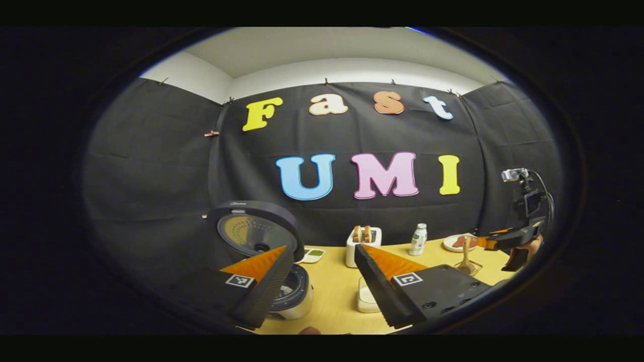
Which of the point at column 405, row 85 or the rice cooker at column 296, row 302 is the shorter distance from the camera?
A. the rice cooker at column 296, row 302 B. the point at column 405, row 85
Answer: A
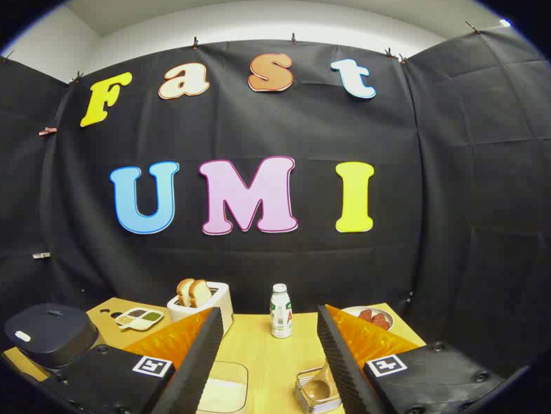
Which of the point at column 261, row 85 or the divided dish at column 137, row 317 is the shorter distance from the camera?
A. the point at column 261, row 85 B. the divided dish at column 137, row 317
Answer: B
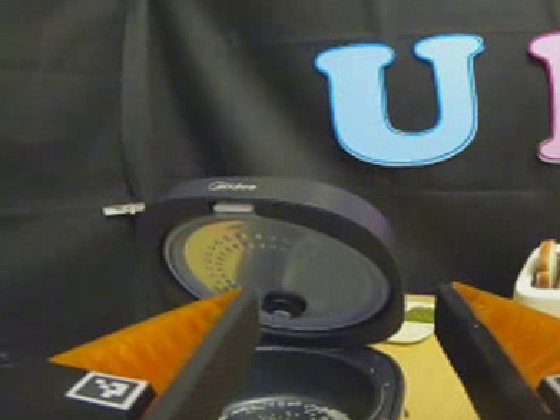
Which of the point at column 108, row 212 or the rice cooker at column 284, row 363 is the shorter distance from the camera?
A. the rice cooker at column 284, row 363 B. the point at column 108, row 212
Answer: A
